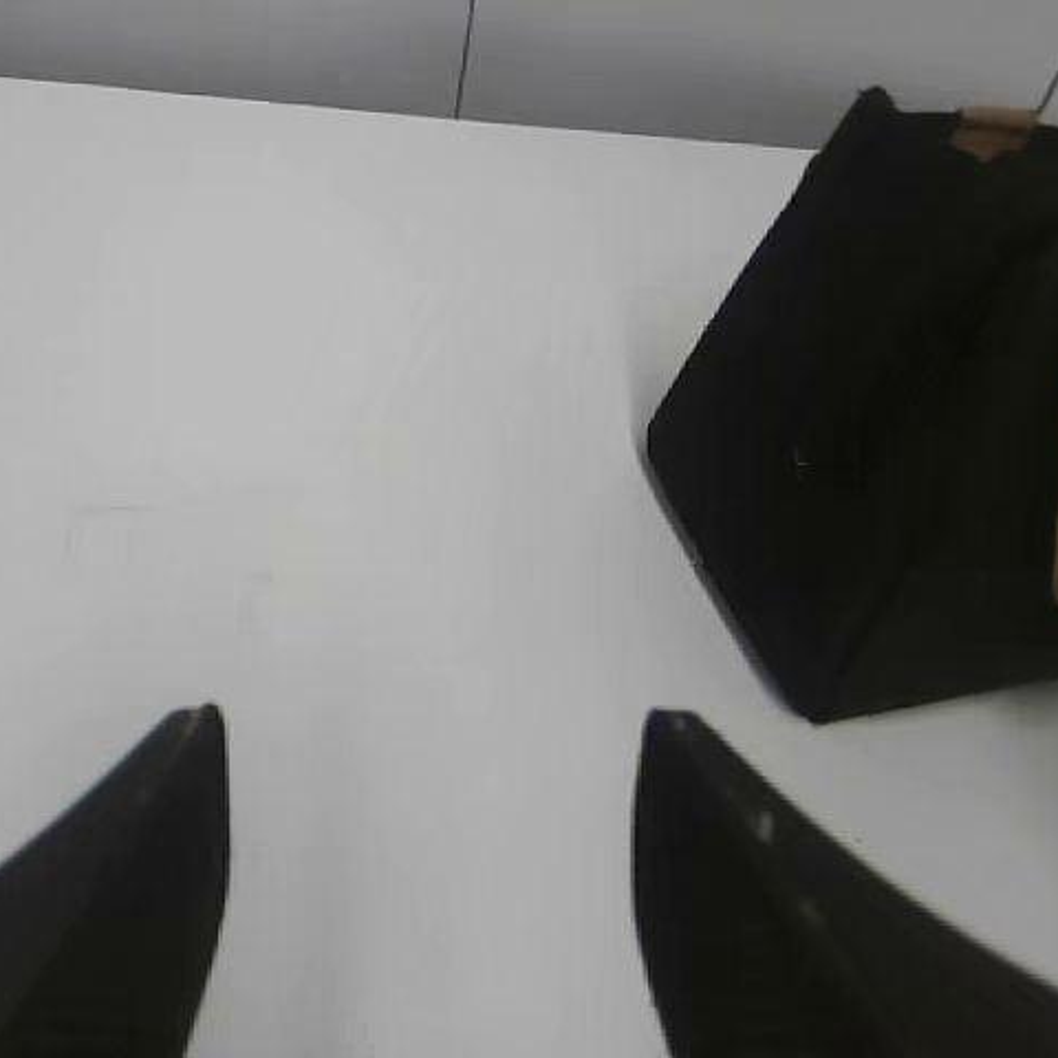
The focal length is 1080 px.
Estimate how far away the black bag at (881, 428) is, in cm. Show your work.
Real size ≈ 22.2 cm
Edges: (881, 93), (881, 708)
Size in pixels = 708 − 93 = 615 px
Distance = focal length × real size / size in pixels = 1080 × 22.2 / 615 = 39.0 cm
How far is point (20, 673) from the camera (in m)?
0.407
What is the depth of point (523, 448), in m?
0.512
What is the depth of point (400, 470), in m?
0.497
